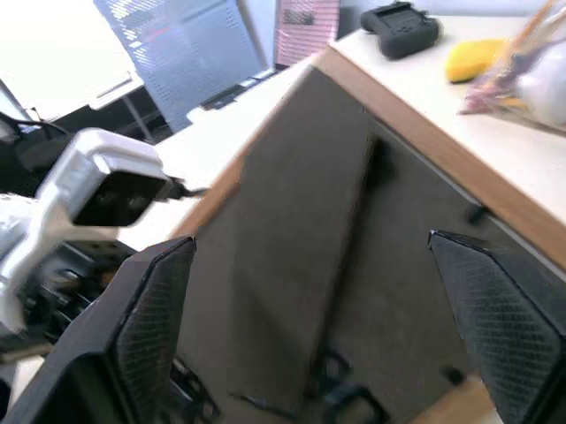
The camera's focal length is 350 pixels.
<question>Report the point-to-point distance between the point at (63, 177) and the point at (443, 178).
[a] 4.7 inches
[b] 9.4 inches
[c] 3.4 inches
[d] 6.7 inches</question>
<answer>d</answer>
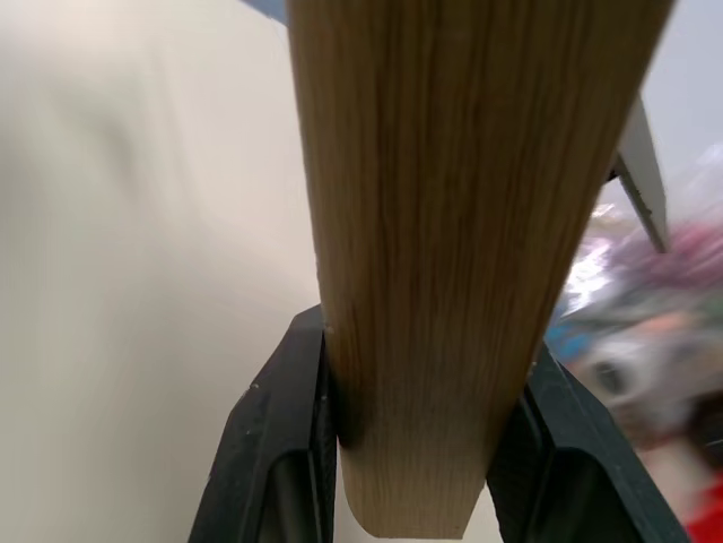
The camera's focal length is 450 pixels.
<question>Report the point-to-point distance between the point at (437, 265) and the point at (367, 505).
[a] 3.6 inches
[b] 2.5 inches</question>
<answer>b</answer>
